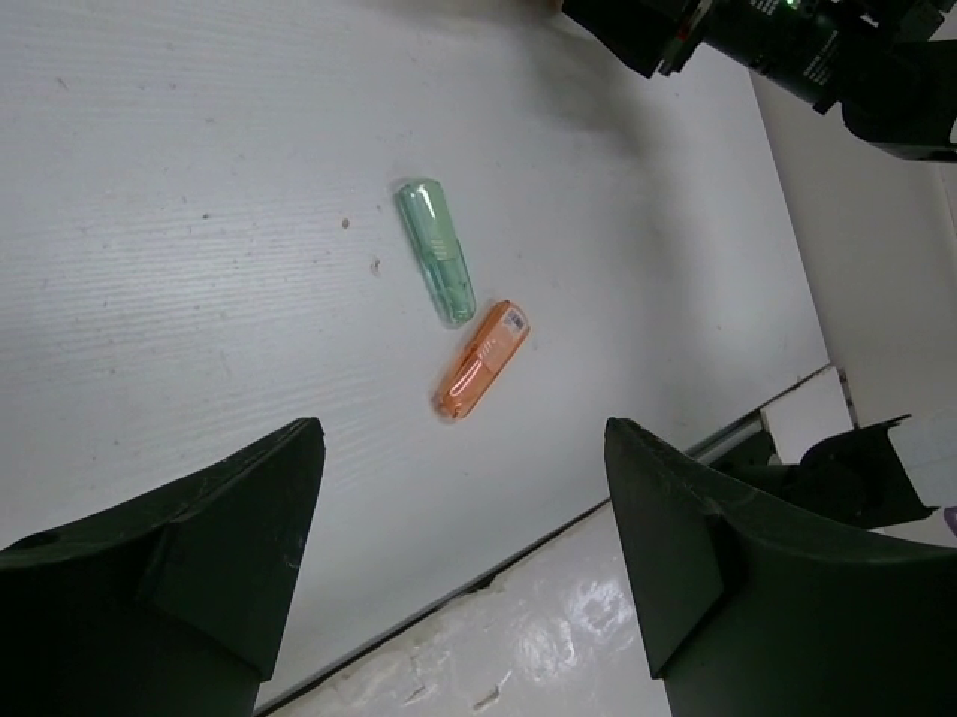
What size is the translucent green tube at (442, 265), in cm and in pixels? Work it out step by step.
Real size ≈ 8.6 cm
Edge pixels: (414, 180), (462, 323)
Apparent size = sqrt((462 - 414)^2 + (323 - 180)^2) = 151 px
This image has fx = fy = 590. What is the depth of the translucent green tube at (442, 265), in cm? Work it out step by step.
Depth = focal length * real size / apparent size = 590 * 8.6 / 151 = 33.6 cm
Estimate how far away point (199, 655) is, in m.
0.086
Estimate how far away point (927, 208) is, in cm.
58.8
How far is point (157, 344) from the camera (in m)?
0.246
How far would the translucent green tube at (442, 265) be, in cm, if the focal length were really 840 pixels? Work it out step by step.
Depth = focal length * real size / apparent size = 840 * 8.6 / 151 = 47.8 cm
